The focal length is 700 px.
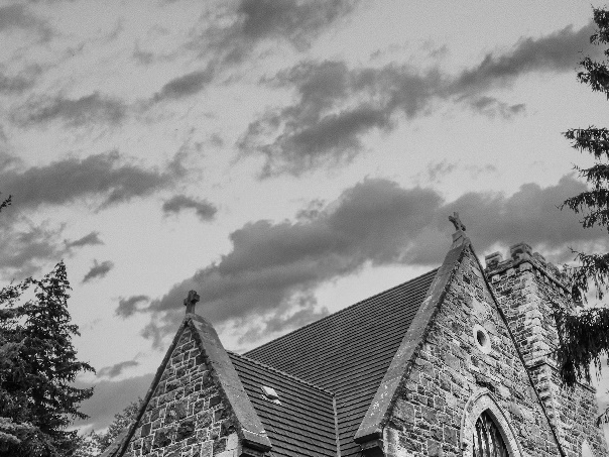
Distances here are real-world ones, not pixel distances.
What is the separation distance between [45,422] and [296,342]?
47.9ft

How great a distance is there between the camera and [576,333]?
1121 centimetres

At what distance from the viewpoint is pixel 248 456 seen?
11759 mm

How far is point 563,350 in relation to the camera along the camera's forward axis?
11419 millimetres

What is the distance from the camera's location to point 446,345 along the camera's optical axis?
52.0 feet

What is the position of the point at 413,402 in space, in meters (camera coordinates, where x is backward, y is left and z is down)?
(-14.27, -2.25, 3.57)

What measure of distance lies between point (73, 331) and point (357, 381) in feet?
64.3

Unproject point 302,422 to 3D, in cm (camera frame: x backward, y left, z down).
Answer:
(-1429, 2, 398)

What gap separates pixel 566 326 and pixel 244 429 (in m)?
5.62

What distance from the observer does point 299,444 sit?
13259 mm

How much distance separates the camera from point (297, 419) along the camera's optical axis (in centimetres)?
1430

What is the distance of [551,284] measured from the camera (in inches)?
1051

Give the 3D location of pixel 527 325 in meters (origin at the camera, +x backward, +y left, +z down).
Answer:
(-24.52, -7.87, 3.43)

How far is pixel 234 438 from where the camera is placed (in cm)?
1196

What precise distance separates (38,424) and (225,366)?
19136 millimetres

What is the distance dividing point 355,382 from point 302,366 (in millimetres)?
3059

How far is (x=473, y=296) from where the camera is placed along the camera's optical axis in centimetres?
1754
